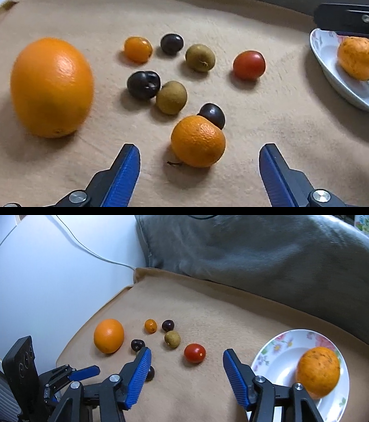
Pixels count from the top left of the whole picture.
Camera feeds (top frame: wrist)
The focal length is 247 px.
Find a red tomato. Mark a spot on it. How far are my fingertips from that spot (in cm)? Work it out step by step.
Where the fingertips would meet: pixel (199, 148), depth: about 13.1 cm
Red tomato: pixel (249, 65), depth: about 23.8 cm
Ahead = object depth - fingertip depth = 23.8 - 13.1 = 10.7 cm
Right of the fingertips: about 4.8 cm
Down from the fingertips: about -5.3 cm
Straight-line distance = sqrt(ahead^2 + right^2 + down^2) = sqrt(10.7^2 + 4.8^2 + (-5.3)^2) = 12.9 cm
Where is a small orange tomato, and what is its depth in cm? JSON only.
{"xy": [138, 49], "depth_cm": 22.3}
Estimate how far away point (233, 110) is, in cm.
21.9
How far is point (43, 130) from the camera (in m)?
0.133
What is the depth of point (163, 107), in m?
0.192
